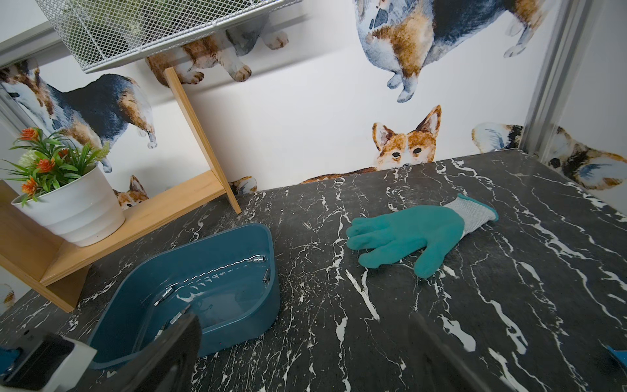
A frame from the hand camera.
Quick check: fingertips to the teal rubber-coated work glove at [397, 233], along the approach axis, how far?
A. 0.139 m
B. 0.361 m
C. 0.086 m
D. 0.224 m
D. 0.224 m
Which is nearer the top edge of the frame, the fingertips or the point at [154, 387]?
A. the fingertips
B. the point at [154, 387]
A. the fingertips
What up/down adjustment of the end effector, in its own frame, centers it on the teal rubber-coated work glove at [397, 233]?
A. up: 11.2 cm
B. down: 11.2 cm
B. down: 11.2 cm
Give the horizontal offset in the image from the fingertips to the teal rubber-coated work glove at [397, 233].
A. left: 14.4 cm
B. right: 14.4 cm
B. right: 14.4 cm
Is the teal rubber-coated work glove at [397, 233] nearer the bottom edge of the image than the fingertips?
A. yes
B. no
B. no
